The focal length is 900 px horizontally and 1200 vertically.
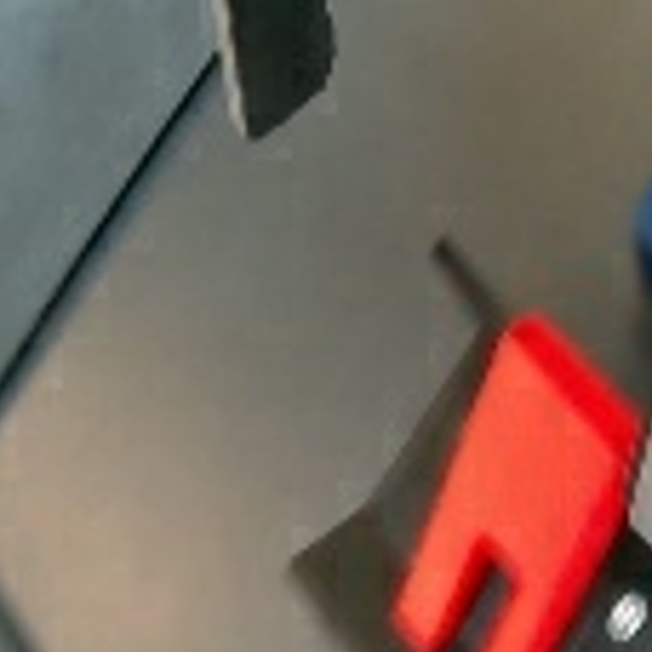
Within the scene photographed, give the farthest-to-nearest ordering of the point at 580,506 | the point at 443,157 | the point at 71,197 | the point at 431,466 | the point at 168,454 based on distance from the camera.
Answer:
the point at 71,197 > the point at 168,454 > the point at 443,157 > the point at 431,466 > the point at 580,506

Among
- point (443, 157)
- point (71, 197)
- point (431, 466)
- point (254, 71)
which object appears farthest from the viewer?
point (71, 197)

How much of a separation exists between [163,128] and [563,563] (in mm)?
258

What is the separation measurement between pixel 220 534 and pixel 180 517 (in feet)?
0.069

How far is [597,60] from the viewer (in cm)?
35.9

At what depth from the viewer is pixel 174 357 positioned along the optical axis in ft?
1.348

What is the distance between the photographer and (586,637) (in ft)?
1.012

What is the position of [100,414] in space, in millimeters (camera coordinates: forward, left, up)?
(421, 103, -31)

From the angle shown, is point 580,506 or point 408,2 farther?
point 408,2

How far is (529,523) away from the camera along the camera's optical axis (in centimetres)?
27.1

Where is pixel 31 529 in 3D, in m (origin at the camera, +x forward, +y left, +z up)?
(0.423, 0.136, -0.071)

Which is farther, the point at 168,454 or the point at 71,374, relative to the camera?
the point at 71,374

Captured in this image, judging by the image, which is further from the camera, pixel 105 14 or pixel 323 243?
pixel 105 14

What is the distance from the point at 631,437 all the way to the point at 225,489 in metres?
0.191

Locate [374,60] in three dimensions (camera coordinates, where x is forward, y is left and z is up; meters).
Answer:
(0.400, -0.022, 0.087)

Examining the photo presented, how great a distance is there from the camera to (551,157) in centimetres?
35.8

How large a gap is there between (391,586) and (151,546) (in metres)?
0.119

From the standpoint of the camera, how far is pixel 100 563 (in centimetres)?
40.5

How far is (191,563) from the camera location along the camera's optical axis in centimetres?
38.6

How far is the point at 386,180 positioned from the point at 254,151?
0.066m

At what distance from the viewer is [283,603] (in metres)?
0.365

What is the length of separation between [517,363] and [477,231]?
0.107 m

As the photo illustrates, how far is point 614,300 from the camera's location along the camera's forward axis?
0.336m
